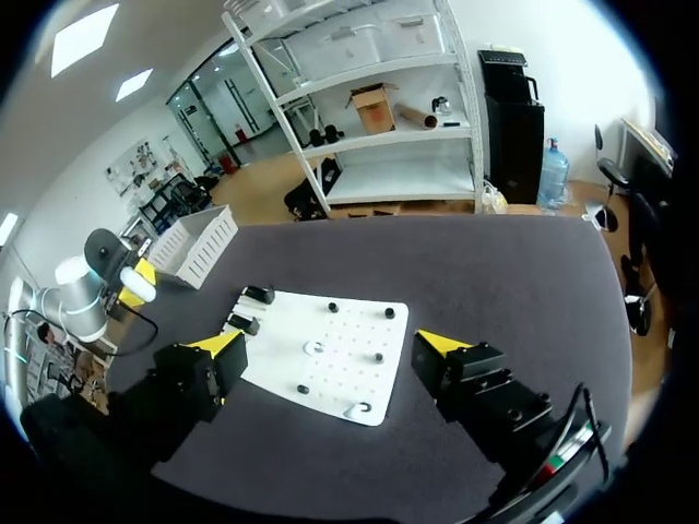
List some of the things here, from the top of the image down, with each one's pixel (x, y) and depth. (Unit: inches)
- white metal shelf: [314, 86]; 40.9 in
- cardboard box: [371, 103]; 40.8 in
- brown cardboard tube: [426, 120]; 42.1 in
- white metal shelf: [406, 131]; 43.9 in
- white metal shelf: [388, 181]; 64.0 in
- white plastic basket: [186, 252]; 26.4 in
- white plastic hook: [312, 348]; 10.2 in
- white perforated board: [339, 357]; 10.6 in
- white plastic hook: [357, 412]; 8.3 in

